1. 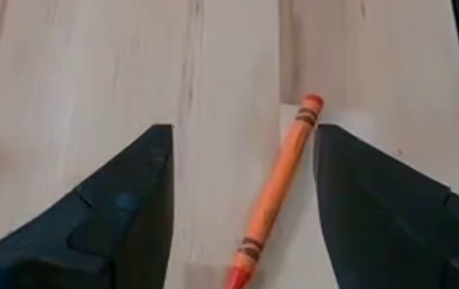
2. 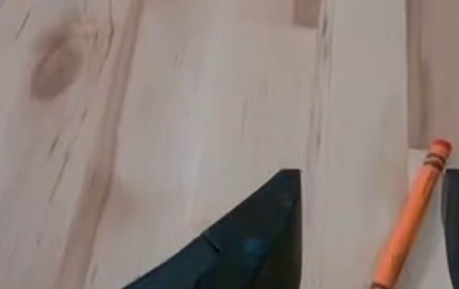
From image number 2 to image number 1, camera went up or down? Down
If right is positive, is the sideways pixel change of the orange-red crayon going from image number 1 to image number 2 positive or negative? Positive
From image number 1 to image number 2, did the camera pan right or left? Left
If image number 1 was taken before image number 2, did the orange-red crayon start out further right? No
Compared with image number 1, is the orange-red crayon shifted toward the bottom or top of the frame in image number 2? Bottom
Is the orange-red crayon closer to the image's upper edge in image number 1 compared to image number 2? Yes
